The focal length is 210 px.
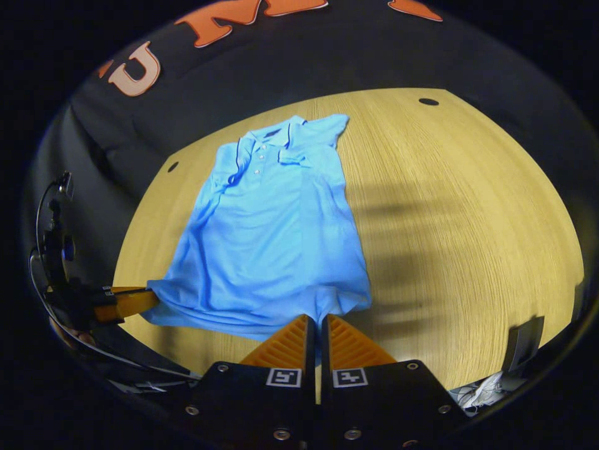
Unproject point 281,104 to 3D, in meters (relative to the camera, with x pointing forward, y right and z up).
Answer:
(0.518, -0.064, 0.427)

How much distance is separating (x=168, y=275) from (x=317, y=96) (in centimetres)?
63.2

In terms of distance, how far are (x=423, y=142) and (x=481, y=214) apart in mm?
169

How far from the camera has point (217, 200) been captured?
0.33 metres

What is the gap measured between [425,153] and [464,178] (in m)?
0.08

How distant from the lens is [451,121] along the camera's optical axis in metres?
0.26

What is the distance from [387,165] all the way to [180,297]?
1.165ft

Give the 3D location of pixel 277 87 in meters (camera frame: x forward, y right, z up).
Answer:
(0.447, -0.074, 0.454)

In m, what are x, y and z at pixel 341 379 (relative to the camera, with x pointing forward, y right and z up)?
(0.057, 0.016, -0.072)

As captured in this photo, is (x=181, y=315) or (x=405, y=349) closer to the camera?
(x=405, y=349)

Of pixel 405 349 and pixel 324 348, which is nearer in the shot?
pixel 324 348

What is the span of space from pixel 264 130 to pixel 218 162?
0.15m

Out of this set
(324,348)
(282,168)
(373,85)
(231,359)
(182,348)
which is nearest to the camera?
(324,348)

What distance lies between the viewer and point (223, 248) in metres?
0.27

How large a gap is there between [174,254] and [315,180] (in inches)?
10.80

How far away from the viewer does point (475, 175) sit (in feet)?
0.62

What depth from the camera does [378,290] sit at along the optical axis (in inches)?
6.77

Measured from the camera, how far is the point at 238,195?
32.0 centimetres

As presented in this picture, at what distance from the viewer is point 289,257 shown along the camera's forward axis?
22.4 cm

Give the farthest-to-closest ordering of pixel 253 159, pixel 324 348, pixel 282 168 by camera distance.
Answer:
pixel 253 159
pixel 282 168
pixel 324 348

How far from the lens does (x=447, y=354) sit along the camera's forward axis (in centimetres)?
10.7

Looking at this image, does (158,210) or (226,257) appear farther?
(158,210)

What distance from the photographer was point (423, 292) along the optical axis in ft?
0.50
